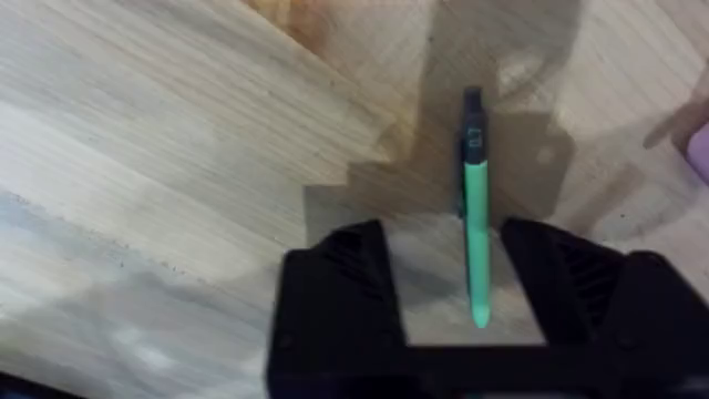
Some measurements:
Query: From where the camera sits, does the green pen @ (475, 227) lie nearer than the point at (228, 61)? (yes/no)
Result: no
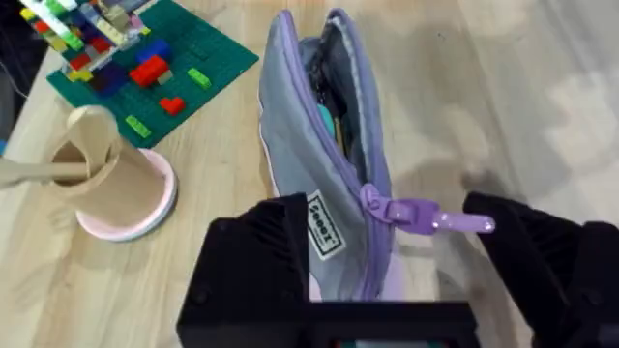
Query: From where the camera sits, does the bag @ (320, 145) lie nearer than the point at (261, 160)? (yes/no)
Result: yes
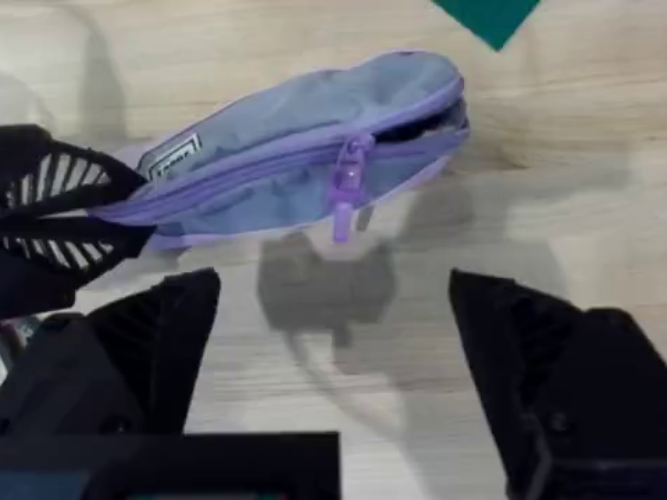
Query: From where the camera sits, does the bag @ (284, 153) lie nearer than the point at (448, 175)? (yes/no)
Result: yes
